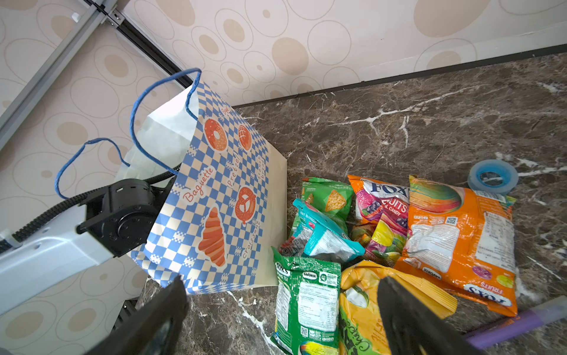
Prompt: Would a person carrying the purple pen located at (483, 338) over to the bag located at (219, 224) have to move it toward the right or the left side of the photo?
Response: left

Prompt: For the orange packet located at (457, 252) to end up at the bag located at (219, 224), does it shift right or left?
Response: left

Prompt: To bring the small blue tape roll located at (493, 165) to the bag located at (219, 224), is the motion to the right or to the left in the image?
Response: left

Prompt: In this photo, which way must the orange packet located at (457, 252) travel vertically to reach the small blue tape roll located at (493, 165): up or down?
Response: up

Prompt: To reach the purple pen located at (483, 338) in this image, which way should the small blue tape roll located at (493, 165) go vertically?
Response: down

